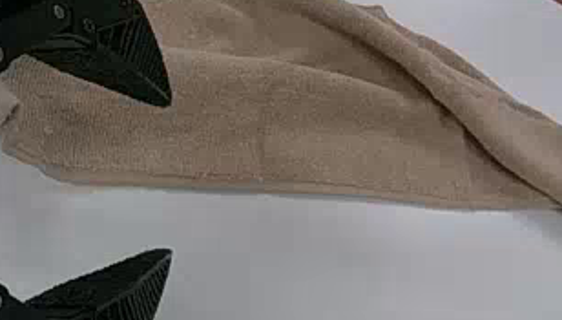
distance camera to the towel seen at (294, 132) ... 12.4 inches
the spot at (384, 74) distance to camera ... 14.2 inches
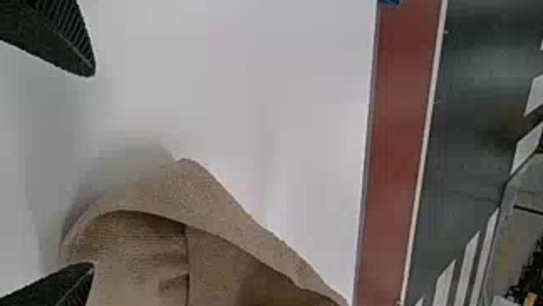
distance camera to the towel seen at (195, 253) ... 11.8 inches
the spot at (317, 261) distance to camera ... 19.7 inches
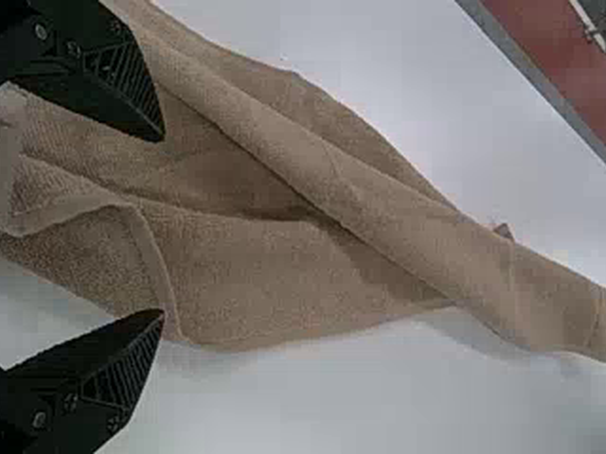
distance camera to the towel seen at (267, 275) ... 11.0 inches
the spot at (2, 311) distance to camera ... 8.5 inches
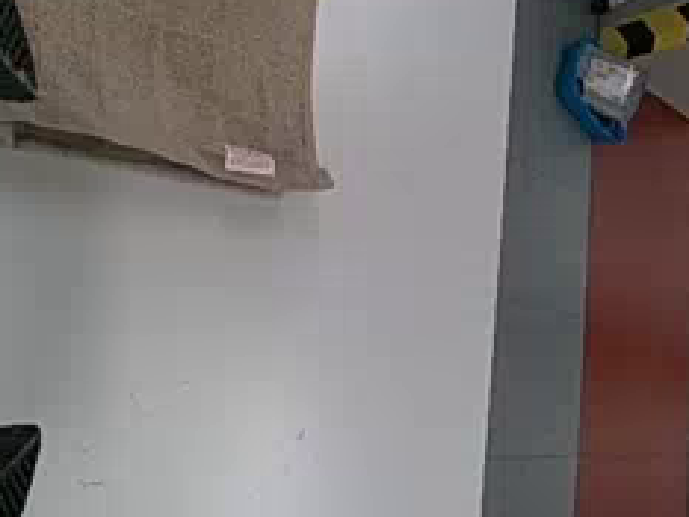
distance camera to the pale label seen at (246, 163) ... 11.4 inches
the spot at (657, 338) distance to camera ... 96.0 inches
